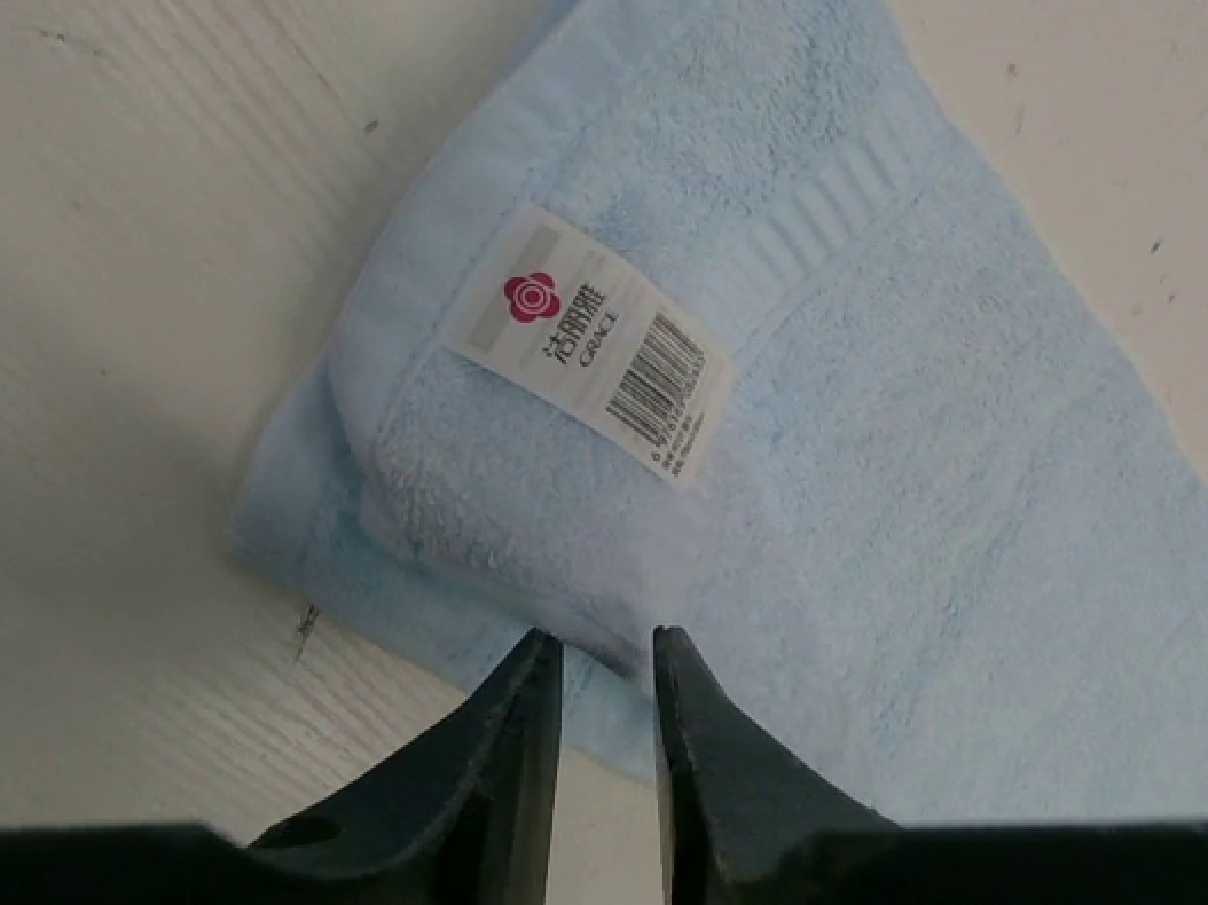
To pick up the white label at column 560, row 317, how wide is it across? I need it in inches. 1.2 inches, roughly.
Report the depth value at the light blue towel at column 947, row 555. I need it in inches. The camera is 9.5 inches from the light blue towel at column 947, row 555.
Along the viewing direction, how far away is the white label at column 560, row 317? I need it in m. Roughly 0.165 metres.
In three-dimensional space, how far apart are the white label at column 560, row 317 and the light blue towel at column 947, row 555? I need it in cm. About 13.2 centimetres, straight-line.
